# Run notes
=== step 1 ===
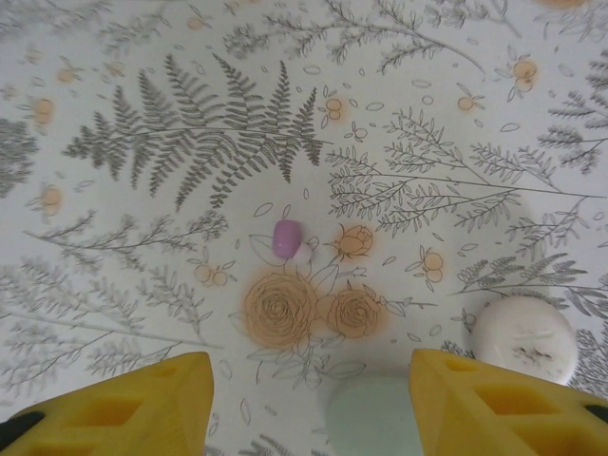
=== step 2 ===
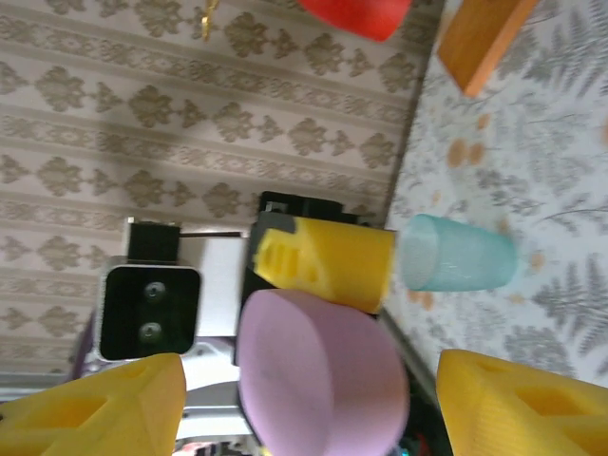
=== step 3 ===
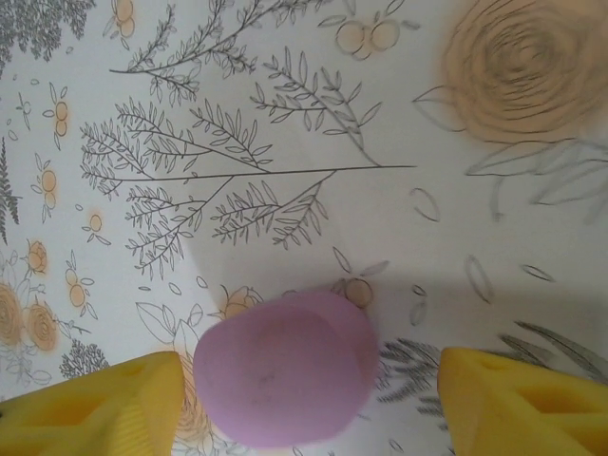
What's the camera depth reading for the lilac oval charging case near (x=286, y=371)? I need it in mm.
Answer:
It's roughly 99 mm from the lens.
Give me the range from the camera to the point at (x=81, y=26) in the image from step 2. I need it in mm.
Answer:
Approximately 561 mm.
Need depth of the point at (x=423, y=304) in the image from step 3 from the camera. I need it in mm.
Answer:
Its depth is about 107 mm.
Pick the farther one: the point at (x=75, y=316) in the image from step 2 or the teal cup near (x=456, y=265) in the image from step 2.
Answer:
That would be the point at (x=75, y=316) in the image from step 2.
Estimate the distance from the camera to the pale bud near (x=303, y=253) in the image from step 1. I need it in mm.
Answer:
The pale bud near (x=303, y=253) in the image from step 1 sits about 208 mm away.
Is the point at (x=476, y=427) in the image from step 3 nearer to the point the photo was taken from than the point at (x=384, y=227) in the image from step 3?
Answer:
yes
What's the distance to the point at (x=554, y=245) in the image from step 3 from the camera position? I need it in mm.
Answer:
Somewhere near 91 mm.
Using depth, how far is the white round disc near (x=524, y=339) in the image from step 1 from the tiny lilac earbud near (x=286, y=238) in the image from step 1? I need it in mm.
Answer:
About 128 mm, straight-line.
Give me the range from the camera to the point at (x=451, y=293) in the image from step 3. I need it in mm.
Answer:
The depth is 103 mm.
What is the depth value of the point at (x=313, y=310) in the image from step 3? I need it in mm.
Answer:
The camera is 97 mm from the point at (x=313, y=310) in the image from step 3.
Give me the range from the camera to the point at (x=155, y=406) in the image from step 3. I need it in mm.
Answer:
Its depth is about 79 mm.
